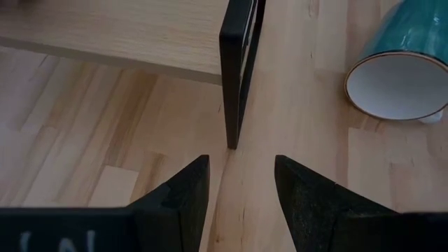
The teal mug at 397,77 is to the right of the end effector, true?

Yes

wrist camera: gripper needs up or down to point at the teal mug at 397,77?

up

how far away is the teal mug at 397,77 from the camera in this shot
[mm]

231

